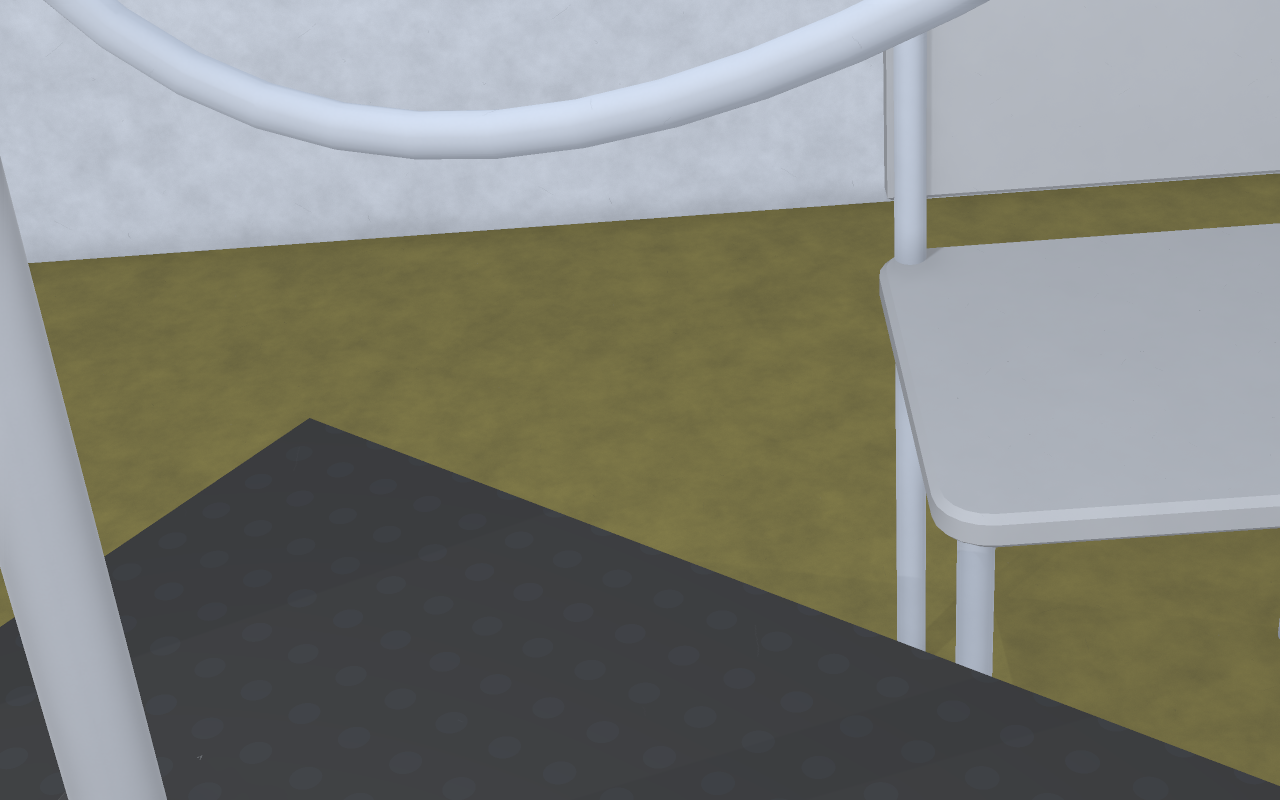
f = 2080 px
Of the surface at x=946, y=607 and the surface at x=337, y=368, which sits deeper in the scene?
1) the surface at x=946, y=607 2) the surface at x=337, y=368
2
Depth estimate for the surface at x=1173, y=470, please.
1) 2.40 meters 2) 1.54 meters
2
In terms of depth, which comes first from the camera: the surface at x=85, y=684 or the surface at x=69, y=391?
1) the surface at x=85, y=684 2) the surface at x=69, y=391
1
what is distance of the surface at x=1100, y=103 to the camera
1) 7.58 meters 2) 2.87 meters 3) 1.76 meters 4) 4.66 meters
3
How much distance lies between the surface at x=946, y=607 and the surface at x=85, y=684, point to point?
1) 1.65 meters 2) 2.41 meters 3) 1.12 meters
1
